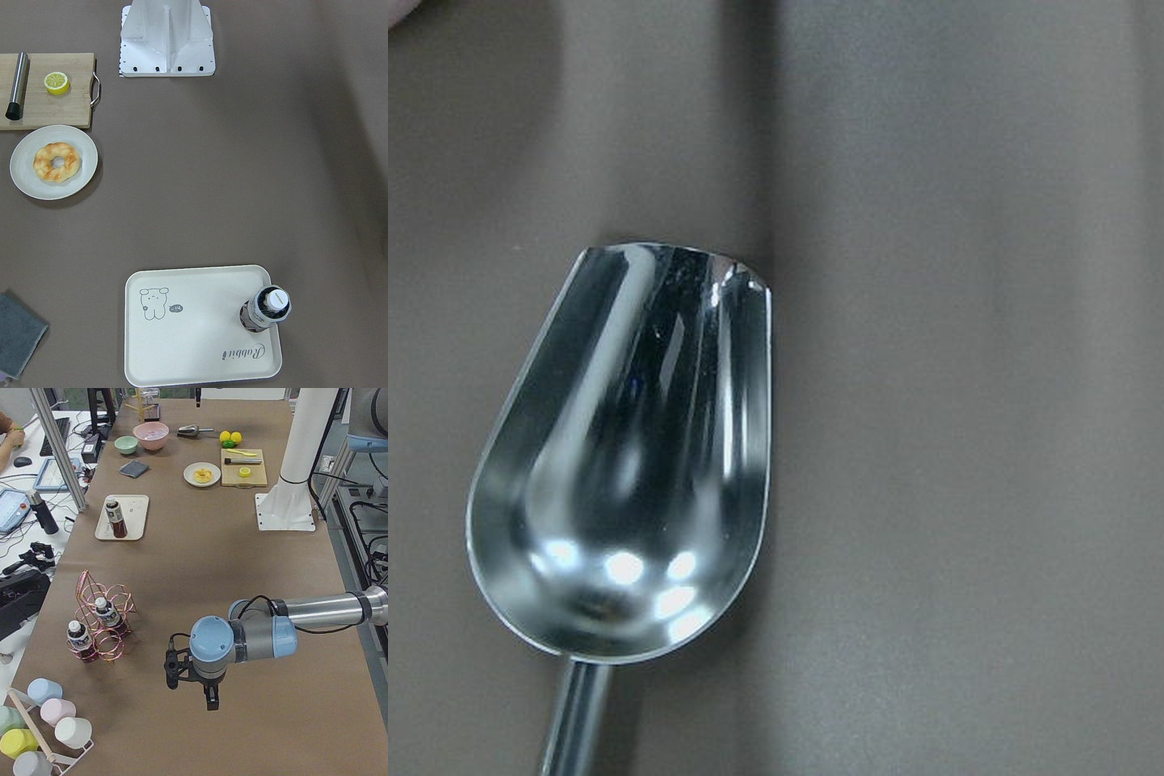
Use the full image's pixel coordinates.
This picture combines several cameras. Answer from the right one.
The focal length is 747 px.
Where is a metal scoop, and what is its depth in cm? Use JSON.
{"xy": [631, 469], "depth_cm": 25.8}
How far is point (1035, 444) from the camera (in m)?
0.292
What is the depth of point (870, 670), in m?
0.291
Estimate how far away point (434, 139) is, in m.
0.287
